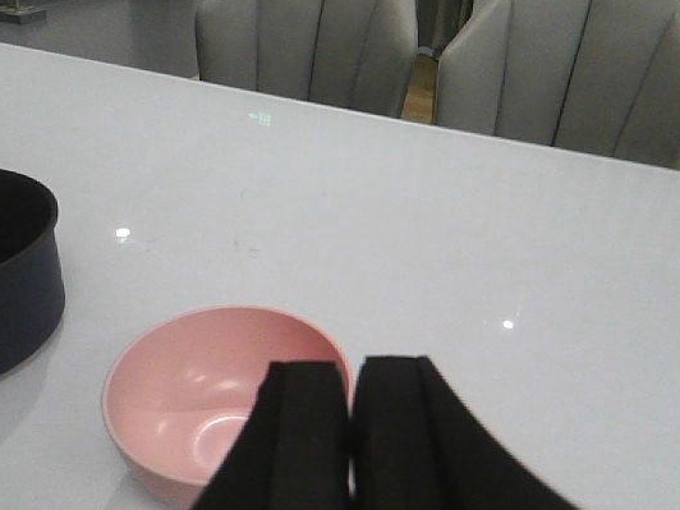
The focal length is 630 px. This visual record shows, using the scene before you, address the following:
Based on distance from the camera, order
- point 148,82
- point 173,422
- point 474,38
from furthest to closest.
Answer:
point 474,38 > point 148,82 > point 173,422

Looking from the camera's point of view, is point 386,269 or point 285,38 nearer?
point 386,269

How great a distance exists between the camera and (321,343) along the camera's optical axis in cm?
40.1

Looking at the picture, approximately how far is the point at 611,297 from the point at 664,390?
0.11m

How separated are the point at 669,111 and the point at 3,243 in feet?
3.43

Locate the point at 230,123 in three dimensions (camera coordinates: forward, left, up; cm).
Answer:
(82.9, 14.5, 17.5)

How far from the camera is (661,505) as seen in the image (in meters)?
0.38

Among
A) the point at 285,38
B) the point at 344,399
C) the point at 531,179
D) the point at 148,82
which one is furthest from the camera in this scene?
the point at 285,38

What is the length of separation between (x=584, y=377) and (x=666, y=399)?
0.181ft

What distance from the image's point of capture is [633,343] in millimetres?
503

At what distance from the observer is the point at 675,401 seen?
1.480 ft

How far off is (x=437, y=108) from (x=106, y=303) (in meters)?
0.86

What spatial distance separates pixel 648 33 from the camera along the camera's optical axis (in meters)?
1.12

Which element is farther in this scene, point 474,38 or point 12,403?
point 474,38

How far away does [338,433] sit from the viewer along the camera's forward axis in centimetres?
9.1

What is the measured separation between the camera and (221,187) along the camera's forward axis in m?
0.67

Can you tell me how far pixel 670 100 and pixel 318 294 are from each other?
0.86m

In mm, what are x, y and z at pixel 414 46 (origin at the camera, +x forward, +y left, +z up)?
(1210, -145, 403)

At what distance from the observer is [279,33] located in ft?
4.44

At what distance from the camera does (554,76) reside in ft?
3.97

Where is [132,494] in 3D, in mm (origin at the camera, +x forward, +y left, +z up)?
(355, 115, -132)

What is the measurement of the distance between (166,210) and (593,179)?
0.50 meters
